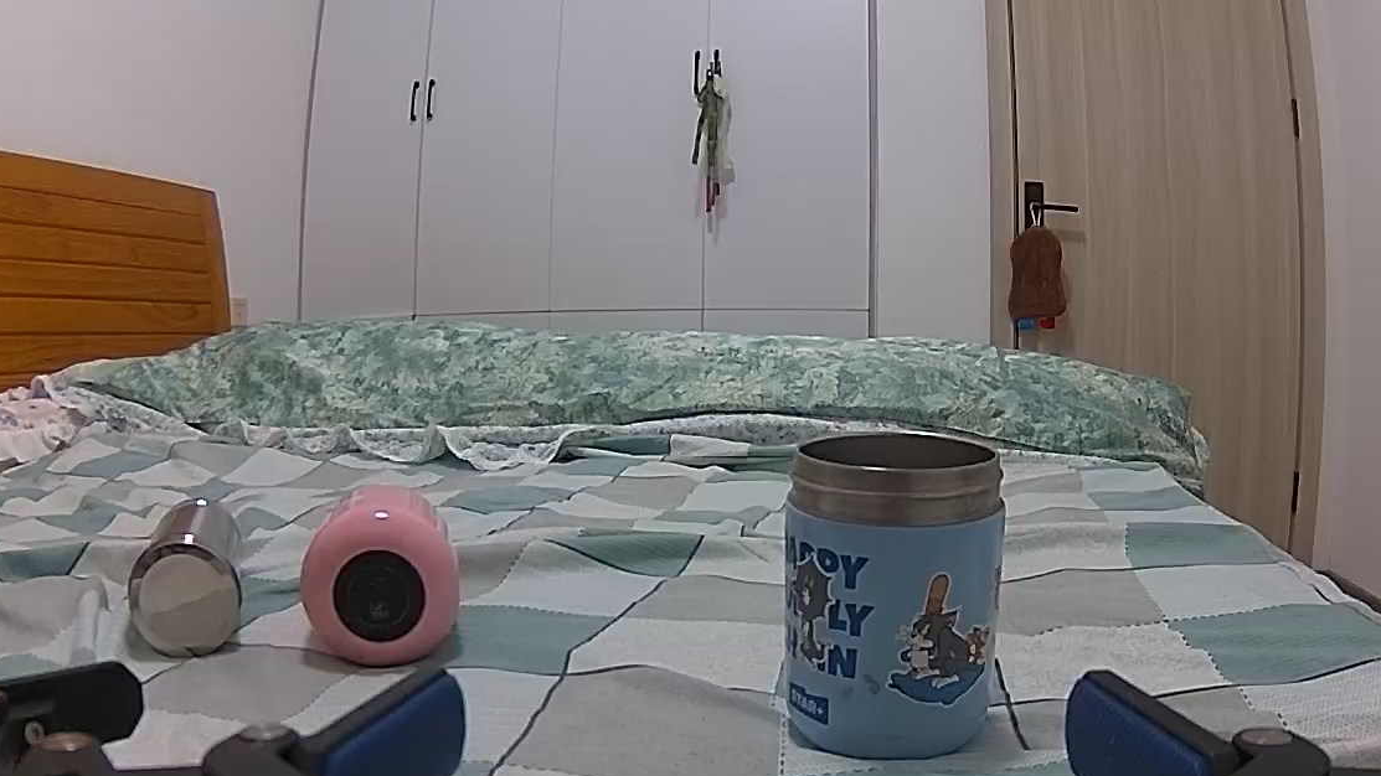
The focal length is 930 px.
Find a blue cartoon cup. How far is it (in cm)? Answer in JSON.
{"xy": [895, 594], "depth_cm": 30.5}
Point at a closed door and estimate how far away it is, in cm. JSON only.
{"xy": [1153, 110], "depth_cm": 214.3}
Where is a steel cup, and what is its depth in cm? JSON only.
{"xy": [187, 575], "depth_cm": 39.8}
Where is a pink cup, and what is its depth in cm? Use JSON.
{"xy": [380, 578], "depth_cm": 40.2}
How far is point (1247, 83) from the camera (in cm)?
209.0
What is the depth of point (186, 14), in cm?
186.4
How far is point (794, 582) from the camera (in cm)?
33.1
